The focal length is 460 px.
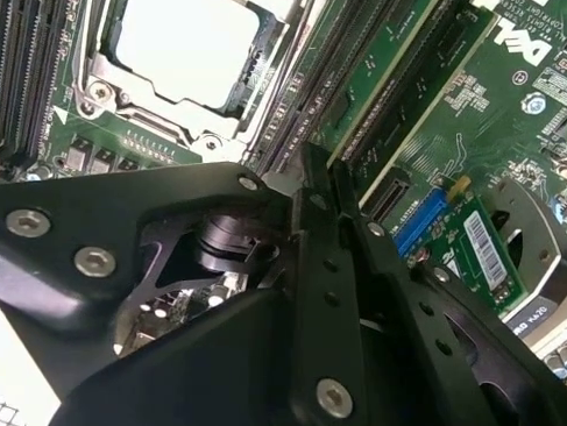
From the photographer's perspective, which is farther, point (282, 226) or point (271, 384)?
point (282, 226)

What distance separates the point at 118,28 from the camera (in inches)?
6.28

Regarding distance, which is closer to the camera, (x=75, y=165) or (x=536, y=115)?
(x=536, y=115)

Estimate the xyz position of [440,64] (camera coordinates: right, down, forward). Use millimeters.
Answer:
(50, -47, 144)

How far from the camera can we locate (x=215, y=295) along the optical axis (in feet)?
0.765

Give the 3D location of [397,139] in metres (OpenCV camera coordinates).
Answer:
(0.038, -0.025, 0.153)

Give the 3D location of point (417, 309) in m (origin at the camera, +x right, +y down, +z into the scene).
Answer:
(0.028, 0.020, 0.097)

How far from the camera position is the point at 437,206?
0.599 feet

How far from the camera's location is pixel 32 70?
0.575ft

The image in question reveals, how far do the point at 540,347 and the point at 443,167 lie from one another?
0.331 feet

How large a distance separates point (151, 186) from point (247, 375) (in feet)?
0.152

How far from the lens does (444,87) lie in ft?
0.440

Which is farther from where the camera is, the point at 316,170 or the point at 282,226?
the point at 316,170

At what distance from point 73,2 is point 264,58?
0.232 feet

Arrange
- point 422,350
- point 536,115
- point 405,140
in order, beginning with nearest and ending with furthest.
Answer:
point 422,350 < point 405,140 < point 536,115

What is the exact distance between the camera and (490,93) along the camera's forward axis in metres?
0.164

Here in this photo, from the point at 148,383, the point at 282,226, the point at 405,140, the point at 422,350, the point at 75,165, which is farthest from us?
the point at 75,165

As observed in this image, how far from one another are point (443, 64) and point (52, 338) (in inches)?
5.06

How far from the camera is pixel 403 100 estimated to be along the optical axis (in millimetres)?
163

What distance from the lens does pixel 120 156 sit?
19.5 cm

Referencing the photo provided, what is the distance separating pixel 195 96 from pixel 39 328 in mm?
117

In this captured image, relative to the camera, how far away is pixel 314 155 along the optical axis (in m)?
0.158

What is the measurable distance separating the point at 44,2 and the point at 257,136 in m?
0.090
